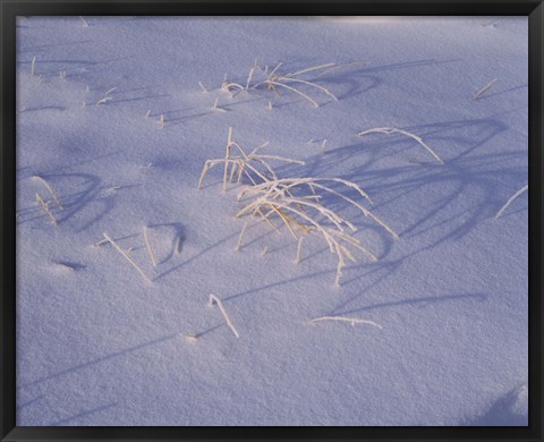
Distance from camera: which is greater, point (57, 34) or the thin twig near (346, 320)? point (57, 34)
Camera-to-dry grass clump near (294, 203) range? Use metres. 1.89
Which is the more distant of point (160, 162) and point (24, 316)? point (160, 162)
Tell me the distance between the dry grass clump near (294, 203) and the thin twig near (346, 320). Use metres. 0.32
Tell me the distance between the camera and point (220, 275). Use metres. 1.74
